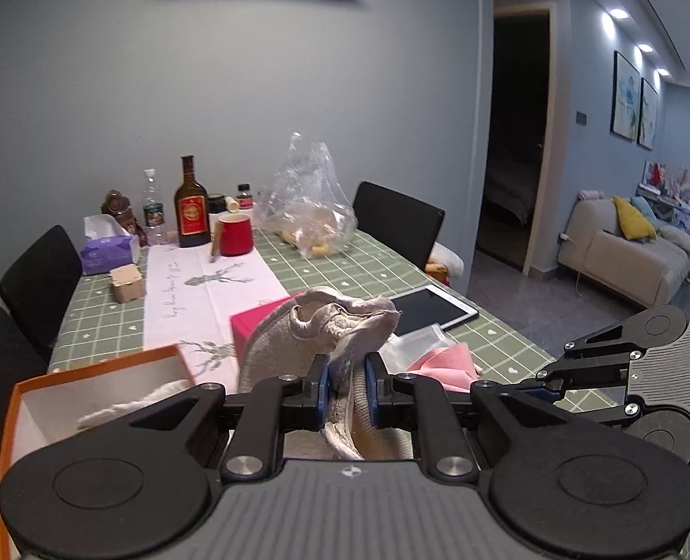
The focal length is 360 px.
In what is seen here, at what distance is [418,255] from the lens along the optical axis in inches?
34.93

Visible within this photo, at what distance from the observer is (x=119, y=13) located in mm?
678

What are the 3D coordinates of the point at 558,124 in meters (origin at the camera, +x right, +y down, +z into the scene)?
(1.514, -1.105, 2.034)

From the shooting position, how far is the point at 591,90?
78.40 inches

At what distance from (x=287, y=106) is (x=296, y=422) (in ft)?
3.81

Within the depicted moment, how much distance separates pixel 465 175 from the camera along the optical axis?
1.59 meters

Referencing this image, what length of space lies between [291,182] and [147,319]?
1.902ft

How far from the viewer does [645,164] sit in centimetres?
292.7

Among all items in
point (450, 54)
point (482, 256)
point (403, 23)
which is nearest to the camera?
point (403, 23)

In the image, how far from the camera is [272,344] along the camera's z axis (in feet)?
0.57

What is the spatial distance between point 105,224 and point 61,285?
0.662 feet

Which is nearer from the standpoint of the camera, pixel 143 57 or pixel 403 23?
pixel 143 57

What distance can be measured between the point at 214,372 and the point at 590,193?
9.788ft

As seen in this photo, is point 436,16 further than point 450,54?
No

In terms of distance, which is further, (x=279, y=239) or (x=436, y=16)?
(x=436, y=16)

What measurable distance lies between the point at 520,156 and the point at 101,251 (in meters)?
3.49

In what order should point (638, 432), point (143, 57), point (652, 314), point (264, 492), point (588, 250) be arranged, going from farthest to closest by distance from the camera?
point (588, 250) > point (143, 57) > point (652, 314) > point (638, 432) > point (264, 492)

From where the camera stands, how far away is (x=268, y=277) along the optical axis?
78.3 centimetres

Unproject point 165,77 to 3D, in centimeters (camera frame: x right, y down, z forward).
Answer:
(-54.3, -60.7, 84.8)

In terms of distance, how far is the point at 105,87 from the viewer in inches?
30.21

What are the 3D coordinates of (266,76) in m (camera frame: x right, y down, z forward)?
(-0.256, -0.655, 0.997)

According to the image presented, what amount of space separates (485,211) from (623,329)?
150.36 inches

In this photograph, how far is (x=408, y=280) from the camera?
0.78 metres
